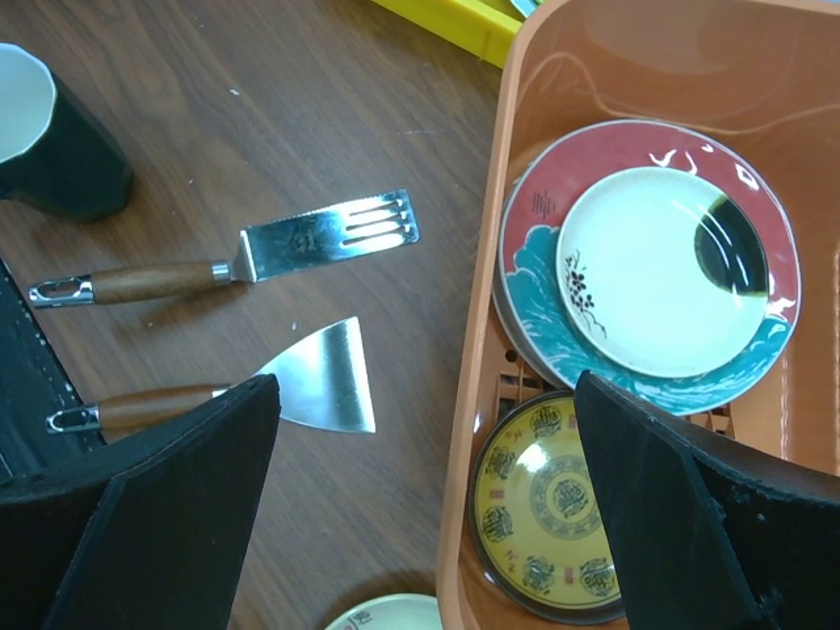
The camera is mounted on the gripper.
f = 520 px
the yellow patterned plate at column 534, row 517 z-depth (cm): 34.7
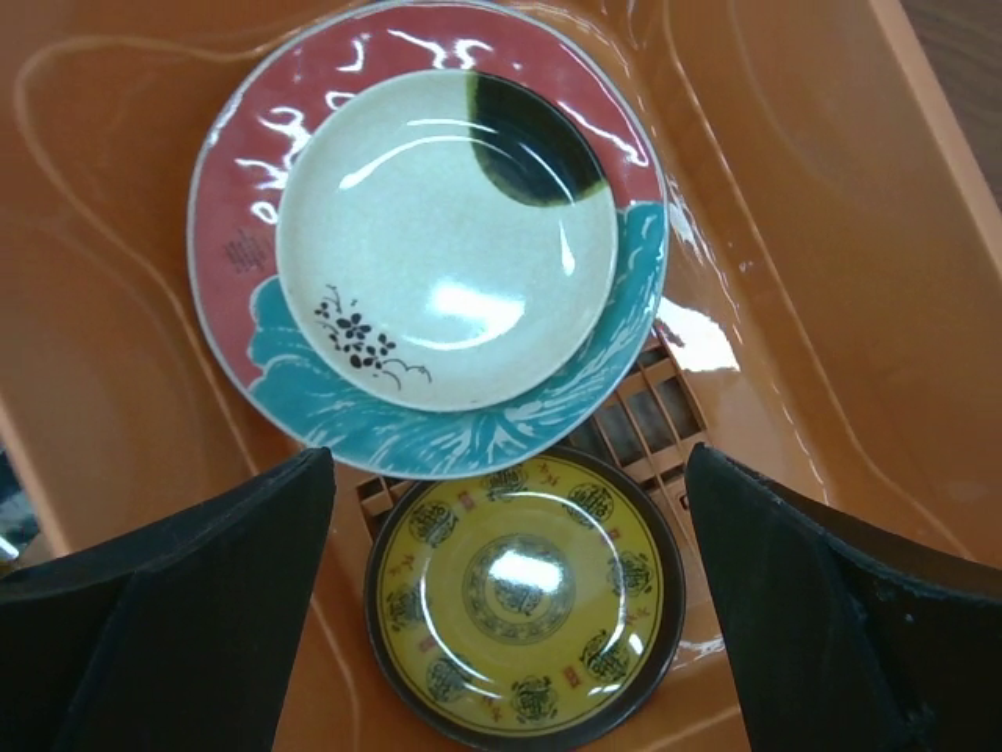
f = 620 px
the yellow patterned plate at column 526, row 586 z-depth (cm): 30.1
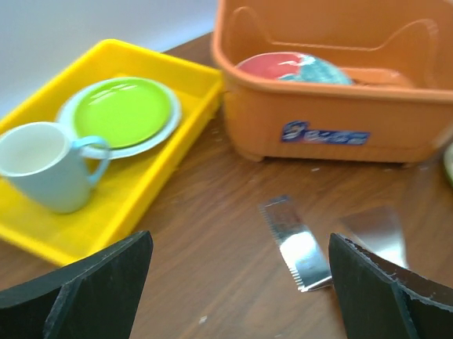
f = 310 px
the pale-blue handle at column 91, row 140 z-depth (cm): 36.5
